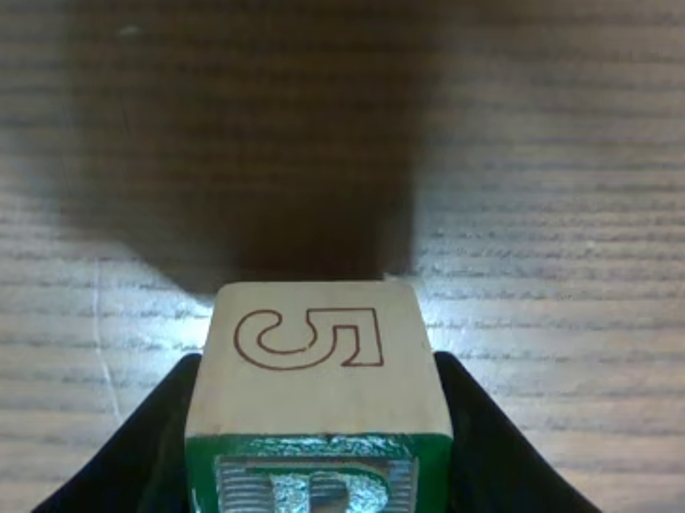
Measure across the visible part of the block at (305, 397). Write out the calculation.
Real span ~ 3.0 cm
Opposite edges: (192, 397), (443, 397)
Span in pixels = 443 - 192 = 251 px
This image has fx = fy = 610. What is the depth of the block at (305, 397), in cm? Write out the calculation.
Depth = focal length * real span / span in pixels = 610 * 3.0 / 251 = 7.3 cm
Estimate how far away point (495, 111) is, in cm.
9.9
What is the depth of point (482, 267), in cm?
11.0
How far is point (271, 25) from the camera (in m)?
0.092
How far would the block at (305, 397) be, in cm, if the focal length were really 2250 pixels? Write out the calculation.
Depth = focal length * real span / span in pixels = 2250 * 3.0 / 251 = 26.9 cm
